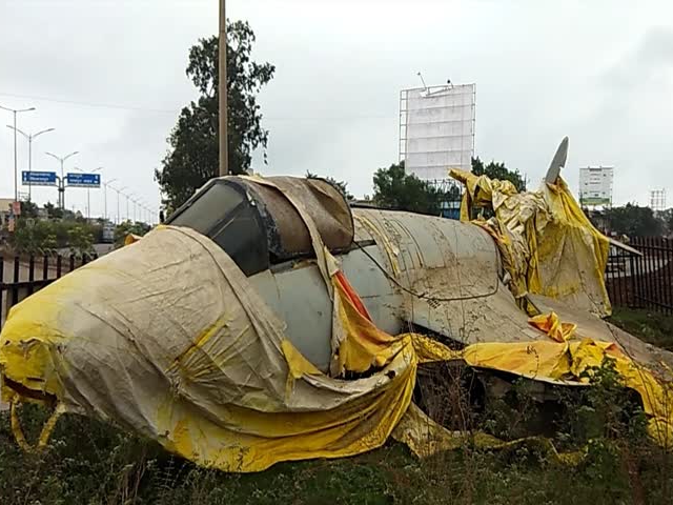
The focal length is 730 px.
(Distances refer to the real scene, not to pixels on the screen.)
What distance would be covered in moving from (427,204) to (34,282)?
4189cm

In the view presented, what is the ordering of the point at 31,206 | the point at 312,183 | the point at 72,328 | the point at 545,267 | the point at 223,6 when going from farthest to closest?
the point at 31,206, the point at 223,6, the point at 545,267, the point at 312,183, the point at 72,328

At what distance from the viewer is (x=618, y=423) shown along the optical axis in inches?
200

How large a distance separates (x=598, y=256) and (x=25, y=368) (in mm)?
10405

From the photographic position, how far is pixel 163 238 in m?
5.77

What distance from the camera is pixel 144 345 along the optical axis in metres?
4.80

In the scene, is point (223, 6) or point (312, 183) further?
point (223, 6)

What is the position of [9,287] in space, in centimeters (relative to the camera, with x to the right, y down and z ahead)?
(-275, 30, 623)

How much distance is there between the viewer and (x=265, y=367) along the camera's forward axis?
5.31 m

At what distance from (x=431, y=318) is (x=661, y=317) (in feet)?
27.9

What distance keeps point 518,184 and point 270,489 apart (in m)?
45.1

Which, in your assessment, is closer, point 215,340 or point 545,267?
point 215,340

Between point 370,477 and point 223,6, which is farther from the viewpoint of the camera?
point 223,6

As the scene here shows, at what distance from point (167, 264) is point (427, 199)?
44.1 meters

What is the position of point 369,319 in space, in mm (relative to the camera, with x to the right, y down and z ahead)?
(292, 588, 6456)

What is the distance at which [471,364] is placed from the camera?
6489 mm

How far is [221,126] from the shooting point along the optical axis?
1841 cm

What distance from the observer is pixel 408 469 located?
16.2ft

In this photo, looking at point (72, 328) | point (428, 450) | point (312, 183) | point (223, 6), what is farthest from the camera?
point (223, 6)

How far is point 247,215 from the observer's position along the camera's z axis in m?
5.98

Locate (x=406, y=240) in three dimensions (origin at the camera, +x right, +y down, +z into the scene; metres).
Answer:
(0.76, -0.13, 7.97)

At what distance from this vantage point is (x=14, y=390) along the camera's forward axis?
15.0 feet

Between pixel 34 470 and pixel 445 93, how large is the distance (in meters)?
56.6
